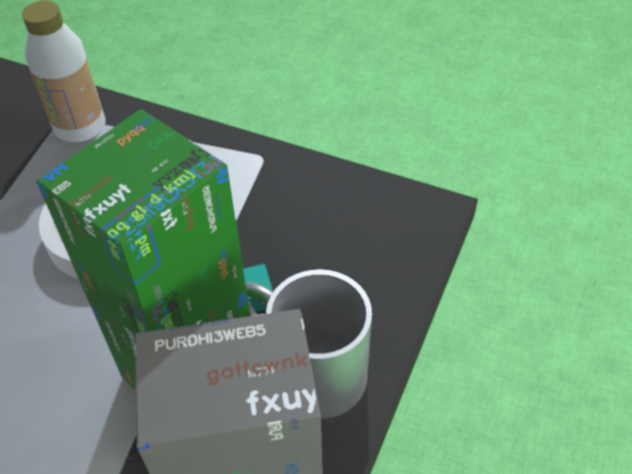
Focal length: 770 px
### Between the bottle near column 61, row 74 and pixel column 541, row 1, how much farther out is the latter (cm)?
The difference in camera distance, pixel column 541, row 1 minus the bottle near column 61, row 74, is 130.1 centimeters.

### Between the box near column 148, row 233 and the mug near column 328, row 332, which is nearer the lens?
Depth-wise, of the mug near column 328, row 332 and the box near column 148, row 233, the nearer is the box.

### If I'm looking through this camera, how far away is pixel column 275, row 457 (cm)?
The depth of pixel column 275, row 457 is 38.5 centimeters.

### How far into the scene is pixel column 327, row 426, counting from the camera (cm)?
Pixel column 327, row 426 is at a depth of 52.9 centimeters.

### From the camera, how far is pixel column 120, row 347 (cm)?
From where the picture was taken, pixel column 120, row 347 is about 49.3 centimeters away.

